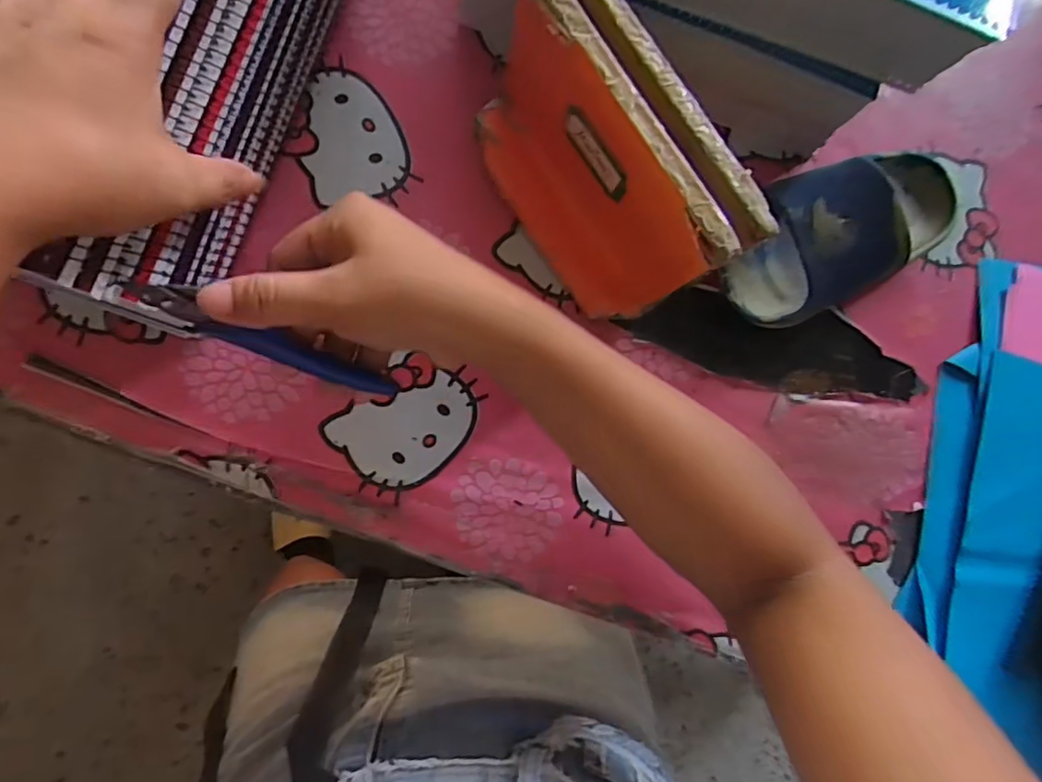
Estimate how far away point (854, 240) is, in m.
0.335
